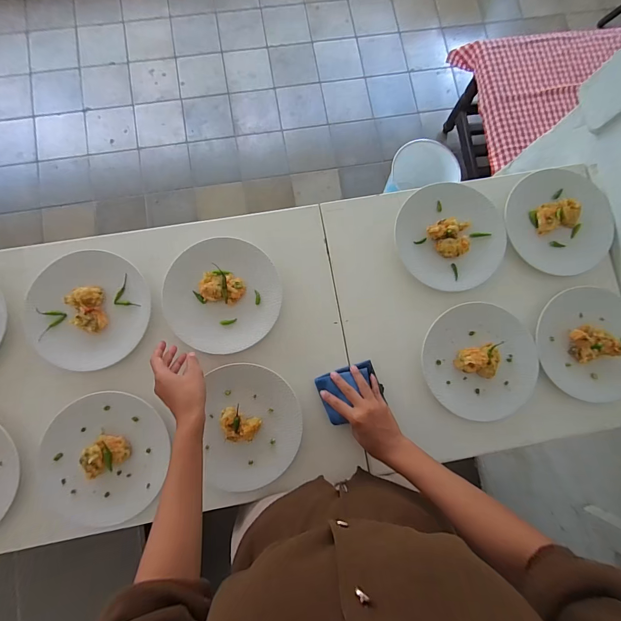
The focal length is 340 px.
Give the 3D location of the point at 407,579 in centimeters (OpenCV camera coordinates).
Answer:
(6.6, 18.4, 23.5)

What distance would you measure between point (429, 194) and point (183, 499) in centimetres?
62.6

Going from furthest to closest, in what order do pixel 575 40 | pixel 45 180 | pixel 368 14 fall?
pixel 368 14
pixel 45 180
pixel 575 40

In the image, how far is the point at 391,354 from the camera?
0.621 metres

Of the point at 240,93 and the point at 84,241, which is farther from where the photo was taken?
the point at 240,93

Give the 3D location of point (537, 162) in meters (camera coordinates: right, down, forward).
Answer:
(0.543, -0.355, 0.813)

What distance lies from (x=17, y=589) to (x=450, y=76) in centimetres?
233.8

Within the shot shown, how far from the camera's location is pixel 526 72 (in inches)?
44.20

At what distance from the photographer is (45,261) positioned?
0.609 meters

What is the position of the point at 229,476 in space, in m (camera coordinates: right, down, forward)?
(-0.132, 0.273, 0.563)

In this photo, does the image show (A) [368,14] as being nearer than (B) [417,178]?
No

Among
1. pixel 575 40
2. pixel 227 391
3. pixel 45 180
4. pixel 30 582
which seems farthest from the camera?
pixel 45 180

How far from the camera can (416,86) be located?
1629mm

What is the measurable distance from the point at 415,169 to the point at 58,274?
1142 millimetres

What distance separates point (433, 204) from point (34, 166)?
173.0 cm

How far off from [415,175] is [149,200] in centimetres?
109.3

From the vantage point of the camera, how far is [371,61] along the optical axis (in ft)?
5.327

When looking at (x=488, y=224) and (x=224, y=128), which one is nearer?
(x=488, y=224)

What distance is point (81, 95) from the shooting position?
1561mm

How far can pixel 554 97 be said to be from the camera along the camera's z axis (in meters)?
1.027

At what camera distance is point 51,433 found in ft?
1.859

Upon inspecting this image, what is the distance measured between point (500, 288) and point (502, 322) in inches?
2.42

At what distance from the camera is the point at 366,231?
2.123ft
